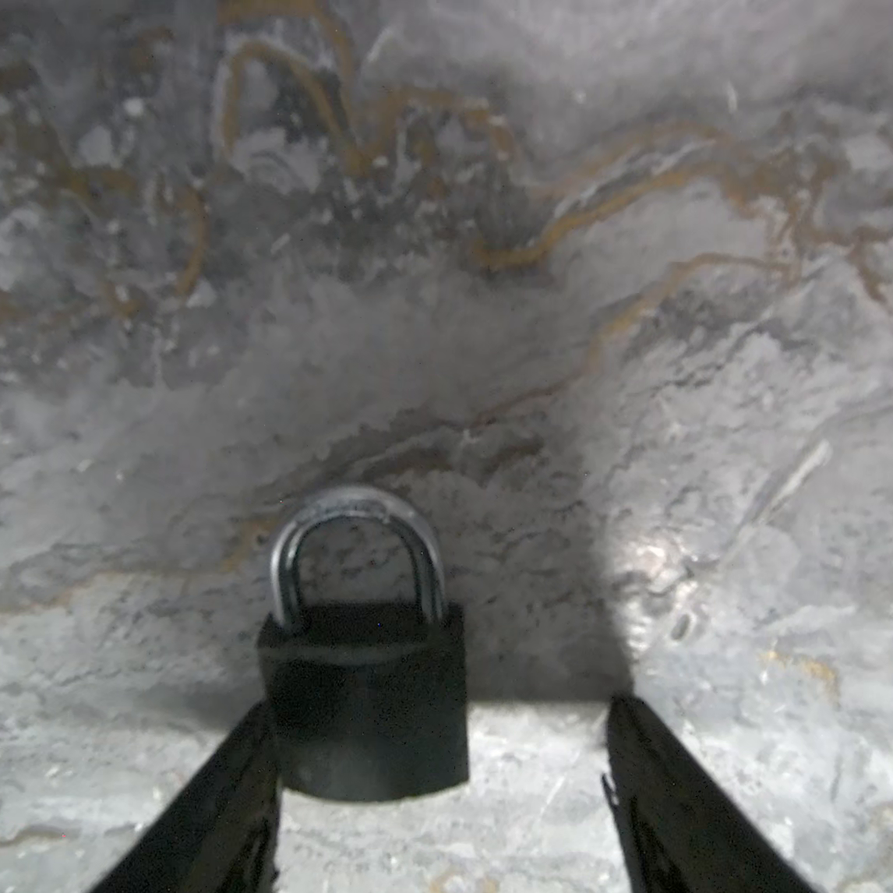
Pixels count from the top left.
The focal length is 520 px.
1. Would you say the claw sits to the left of the small black padlock? True or false?
false
2. To keep away from the silver shackle, should the gripper head left or head right?
right
3. With respect to the small black padlock, does the silver shackle appear down or up in the frame?
up
